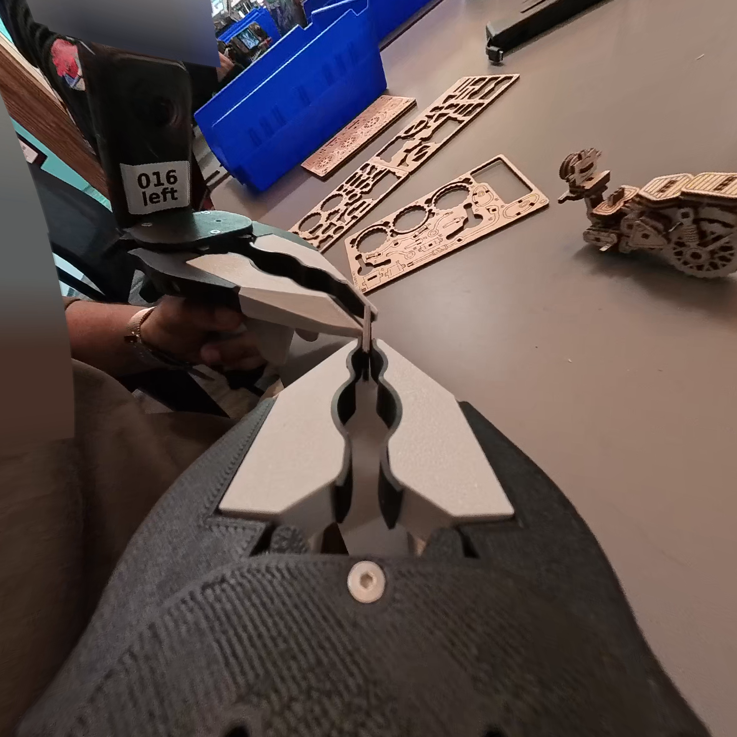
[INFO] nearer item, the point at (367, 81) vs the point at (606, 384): point at (606, 384)
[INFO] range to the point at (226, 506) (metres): 0.065
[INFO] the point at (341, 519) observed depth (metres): 0.079
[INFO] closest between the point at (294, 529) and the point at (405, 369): point at (294, 529)
